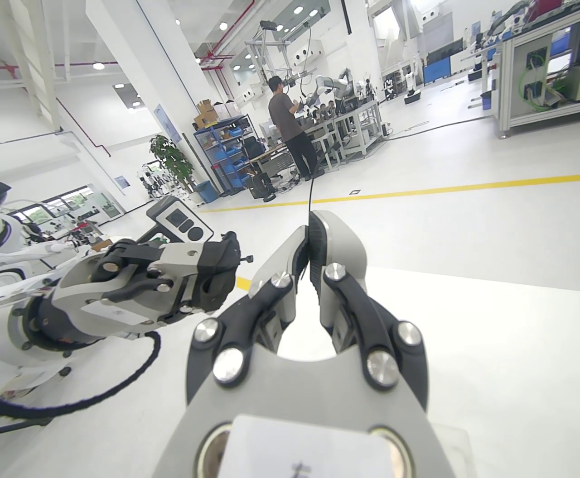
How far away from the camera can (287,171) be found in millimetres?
4337

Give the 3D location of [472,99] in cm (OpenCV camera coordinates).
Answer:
(315.7, -236.7, 386.2)

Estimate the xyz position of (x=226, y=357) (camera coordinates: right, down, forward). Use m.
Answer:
(-0.022, 0.037, 0.055)

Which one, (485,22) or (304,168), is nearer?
(304,168)

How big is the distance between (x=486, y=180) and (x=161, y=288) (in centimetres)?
229.6

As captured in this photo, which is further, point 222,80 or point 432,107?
point 222,80

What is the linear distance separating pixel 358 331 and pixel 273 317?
3.2 centimetres

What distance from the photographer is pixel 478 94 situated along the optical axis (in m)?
3.918

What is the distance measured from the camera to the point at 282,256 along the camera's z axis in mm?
98

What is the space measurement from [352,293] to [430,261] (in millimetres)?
1426

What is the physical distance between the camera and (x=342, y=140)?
3.847 meters

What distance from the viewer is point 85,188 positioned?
5.293 m

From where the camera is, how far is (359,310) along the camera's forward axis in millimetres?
71

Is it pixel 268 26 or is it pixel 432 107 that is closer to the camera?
pixel 268 26

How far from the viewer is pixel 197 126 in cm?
429.4

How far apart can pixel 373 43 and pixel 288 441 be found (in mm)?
7369

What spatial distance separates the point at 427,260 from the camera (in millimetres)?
1283
